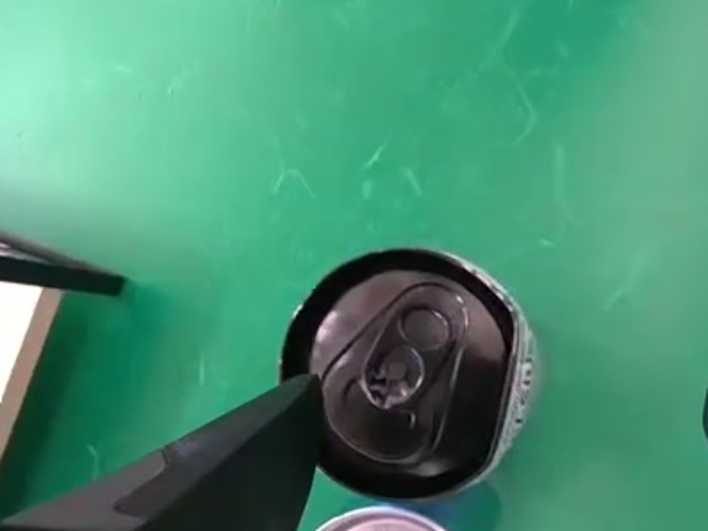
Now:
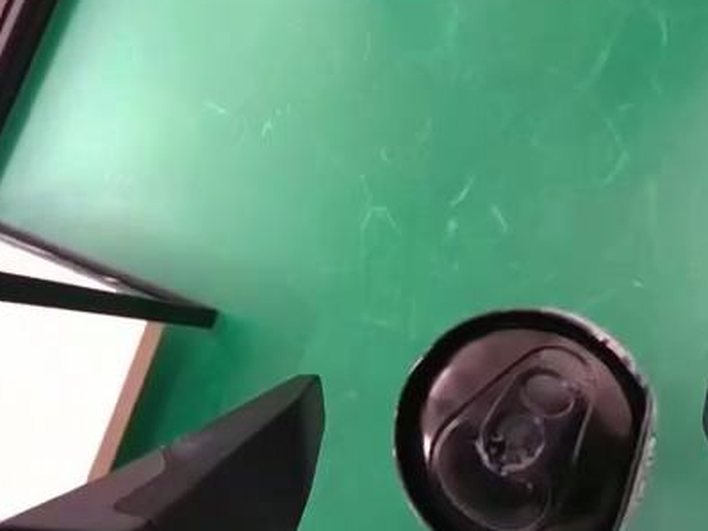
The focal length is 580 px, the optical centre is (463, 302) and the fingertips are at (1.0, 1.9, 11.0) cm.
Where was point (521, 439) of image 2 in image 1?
[402, 373]
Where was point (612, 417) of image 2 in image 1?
[485, 345]
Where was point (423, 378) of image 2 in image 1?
[307, 323]
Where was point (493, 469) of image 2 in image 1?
[376, 404]
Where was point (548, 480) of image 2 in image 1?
[428, 409]
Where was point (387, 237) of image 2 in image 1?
[301, 200]
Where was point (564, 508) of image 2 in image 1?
[444, 434]
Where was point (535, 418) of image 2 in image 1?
[414, 352]
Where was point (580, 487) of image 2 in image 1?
[458, 412]
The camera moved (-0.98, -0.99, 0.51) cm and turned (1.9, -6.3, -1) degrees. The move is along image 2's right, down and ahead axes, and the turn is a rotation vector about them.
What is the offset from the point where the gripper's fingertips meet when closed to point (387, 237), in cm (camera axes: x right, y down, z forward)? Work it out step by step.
Same point in image 1: (301, 200)
Lens distortion: small
Corrected for the turn = (301, 200) rotated by (-1.9, 6.3, 1) degrees = (370, 220)
Shift in x = 370 - 387 = -17 px
Pixels from centre = 370 - 463 = -93 px
Depth = (focal length * move right - pixels from centre * move ahead) / shift = (580 * (-0.98) - (-93) * 0.51) / (-17) = (-568.4 - (-47.43)) / (-17) = -520.97 / (-17) = 30.6 cm
Right of the camera = (x - centre x) * depth / focal length = (387 - 463) * 30.6 / 580 = -4.0 cm
Down from the camera = (y - centre y) * depth / focal length = (237 - 302) * 30.6 / 580 = -3.4 cm
Offset = (right, down, depth) - fingertips = (-4.0, -3.4, 30.6) - (1.0, 1.9, 11.0) = (-5.0, -5.3, 19.6) cm
Would the fingertips close on that exact spot? no
